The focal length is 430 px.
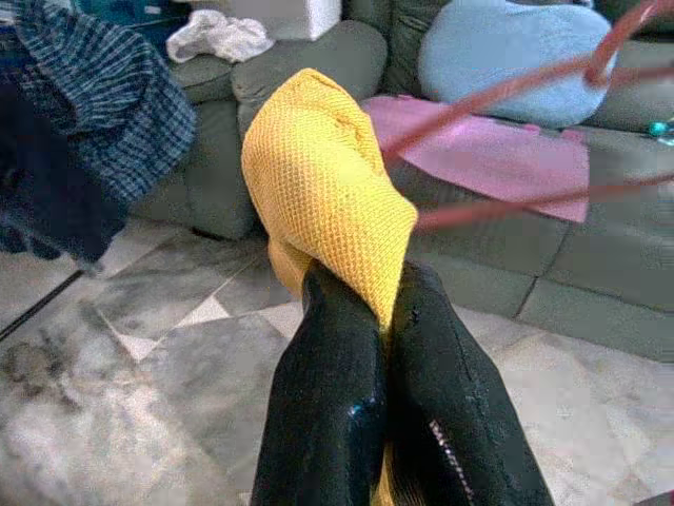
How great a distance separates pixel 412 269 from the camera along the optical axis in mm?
80

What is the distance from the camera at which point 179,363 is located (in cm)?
99.7

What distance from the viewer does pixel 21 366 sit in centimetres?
98.4

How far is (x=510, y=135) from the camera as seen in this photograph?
1005 millimetres

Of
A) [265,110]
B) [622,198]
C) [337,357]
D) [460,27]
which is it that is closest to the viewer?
[337,357]

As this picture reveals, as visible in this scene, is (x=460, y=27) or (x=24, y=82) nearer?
(x=24, y=82)

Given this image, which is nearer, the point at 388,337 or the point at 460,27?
the point at 388,337

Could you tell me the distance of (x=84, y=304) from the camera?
113.0 centimetres

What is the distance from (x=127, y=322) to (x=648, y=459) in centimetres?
123.2

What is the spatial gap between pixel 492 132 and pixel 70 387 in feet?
3.729

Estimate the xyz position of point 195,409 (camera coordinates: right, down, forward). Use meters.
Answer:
(-0.316, 0.336, 0.913)

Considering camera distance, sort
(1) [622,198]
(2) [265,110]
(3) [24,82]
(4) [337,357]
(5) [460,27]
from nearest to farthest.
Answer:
1. (4) [337,357]
2. (2) [265,110]
3. (3) [24,82]
4. (1) [622,198]
5. (5) [460,27]

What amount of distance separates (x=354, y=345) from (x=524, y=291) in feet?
3.413

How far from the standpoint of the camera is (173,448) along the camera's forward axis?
85.0 cm

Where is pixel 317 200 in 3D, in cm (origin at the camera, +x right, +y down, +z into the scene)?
(-0.5, -1.0, 7.9)

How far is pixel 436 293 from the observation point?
0.239ft

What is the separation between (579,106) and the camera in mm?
1031

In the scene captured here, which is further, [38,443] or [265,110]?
[38,443]

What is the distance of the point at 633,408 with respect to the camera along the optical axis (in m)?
0.966

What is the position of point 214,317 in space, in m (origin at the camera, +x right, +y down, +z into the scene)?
(-0.332, 0.168, 1.105)

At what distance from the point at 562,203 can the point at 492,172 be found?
149 mm

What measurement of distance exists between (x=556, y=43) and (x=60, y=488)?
4.633 feet

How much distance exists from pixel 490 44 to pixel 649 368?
2.919ft
